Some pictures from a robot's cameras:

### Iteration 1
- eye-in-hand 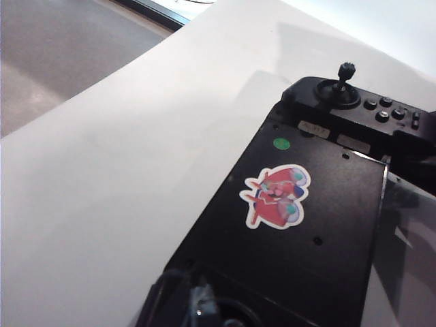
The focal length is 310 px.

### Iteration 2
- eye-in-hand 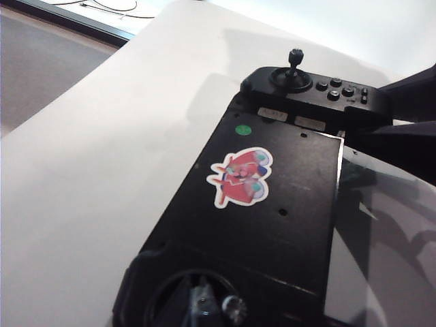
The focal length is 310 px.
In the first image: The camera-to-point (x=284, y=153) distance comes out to 7.3 in.
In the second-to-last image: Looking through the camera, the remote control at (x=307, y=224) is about 6.0 in away.
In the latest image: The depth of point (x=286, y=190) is 6.8 in.
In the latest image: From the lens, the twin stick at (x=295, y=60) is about 8.4 in away.
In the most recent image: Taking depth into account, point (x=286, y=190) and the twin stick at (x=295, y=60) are 3.8 in apart.
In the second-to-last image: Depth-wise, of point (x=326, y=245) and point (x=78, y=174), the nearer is point (x=326, y=245).
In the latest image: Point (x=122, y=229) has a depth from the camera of 6.6 in.
